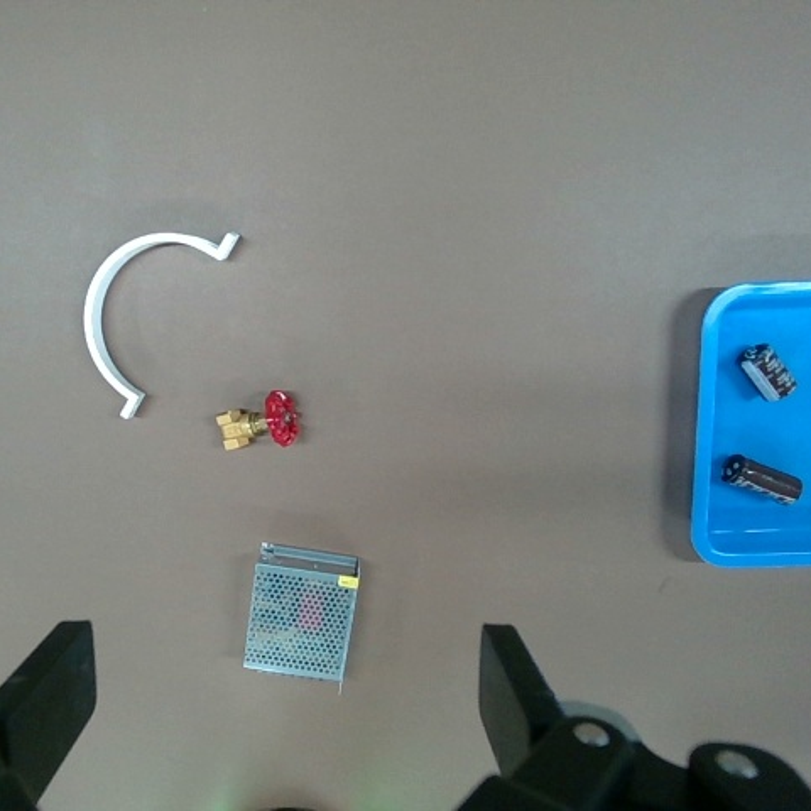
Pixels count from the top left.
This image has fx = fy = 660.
Where is the red-handled valve at (279, 421) left-right relative to the gripper fingers, and how far? In m, please. Roughly is fine.
Answer:
0.03 left
My camera shows the red-handled valve at (279, 421); should I move up or down in this frame to point straight at it?
Answer:
up
Project the fingertip-to-red-handled valve at (279, 421) vector onto the approach axis: how long is it? In m, please. Roughly is fine. Digits only.
Answer:
0.43
